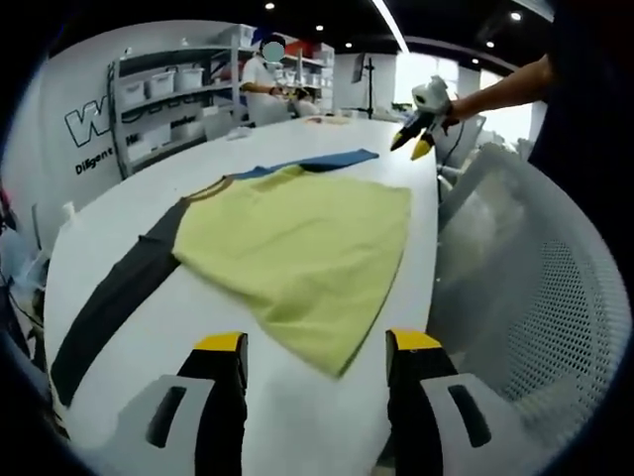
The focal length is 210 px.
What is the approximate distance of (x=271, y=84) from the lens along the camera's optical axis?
1.382 m

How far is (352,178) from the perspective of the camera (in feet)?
1.508

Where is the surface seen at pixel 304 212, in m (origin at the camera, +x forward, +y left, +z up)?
(0.327, 0.025, 0.039)

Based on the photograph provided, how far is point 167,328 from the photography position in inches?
6.25

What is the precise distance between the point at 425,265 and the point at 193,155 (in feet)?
3.174

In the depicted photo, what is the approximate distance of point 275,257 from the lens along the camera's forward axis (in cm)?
24.3

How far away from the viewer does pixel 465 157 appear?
0.836 meters

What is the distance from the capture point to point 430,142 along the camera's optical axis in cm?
35.2

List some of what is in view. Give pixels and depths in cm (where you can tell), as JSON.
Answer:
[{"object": "white table", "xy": [149, 198], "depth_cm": 41.9}, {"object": "yellow-green shirt", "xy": [297, 248], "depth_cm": 25.7}, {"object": "person", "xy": [263, 79], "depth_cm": 130.9}, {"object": "grey mesh chair", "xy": [535, 297]}]

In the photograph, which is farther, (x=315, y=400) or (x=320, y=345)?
(x=320, y=345)

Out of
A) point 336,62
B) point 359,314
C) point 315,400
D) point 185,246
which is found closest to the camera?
point 315,400

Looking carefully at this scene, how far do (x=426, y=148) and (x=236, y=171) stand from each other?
1.546 feet

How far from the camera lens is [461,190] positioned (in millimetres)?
321

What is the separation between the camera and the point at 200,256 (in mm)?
233

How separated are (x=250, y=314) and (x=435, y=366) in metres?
0.164

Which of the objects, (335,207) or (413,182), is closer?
(335,207)

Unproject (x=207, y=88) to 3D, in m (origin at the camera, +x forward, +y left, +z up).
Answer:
(1.630, 1.246, 1.633)

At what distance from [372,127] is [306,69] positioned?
3.452m
